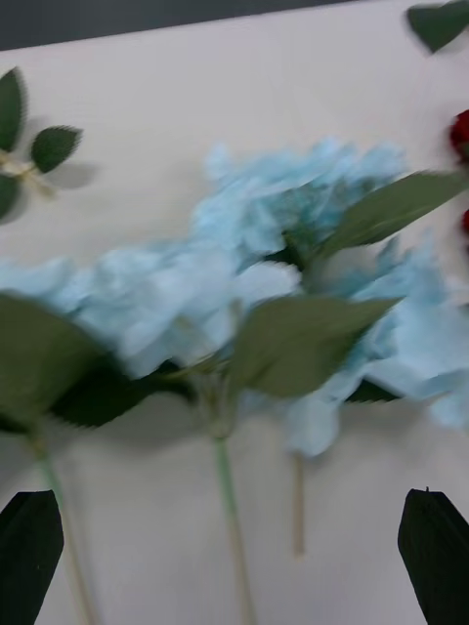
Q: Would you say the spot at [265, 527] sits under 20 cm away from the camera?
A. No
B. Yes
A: A.
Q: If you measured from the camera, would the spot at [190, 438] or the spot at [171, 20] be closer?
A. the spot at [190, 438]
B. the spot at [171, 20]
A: A.
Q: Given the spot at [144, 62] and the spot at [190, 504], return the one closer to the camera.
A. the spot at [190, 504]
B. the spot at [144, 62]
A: A.
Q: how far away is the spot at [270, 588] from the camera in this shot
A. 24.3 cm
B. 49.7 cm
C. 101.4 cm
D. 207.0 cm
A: A.
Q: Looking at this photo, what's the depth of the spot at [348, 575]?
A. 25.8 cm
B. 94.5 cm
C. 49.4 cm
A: A.
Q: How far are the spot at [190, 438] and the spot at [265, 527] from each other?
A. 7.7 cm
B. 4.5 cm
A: A.
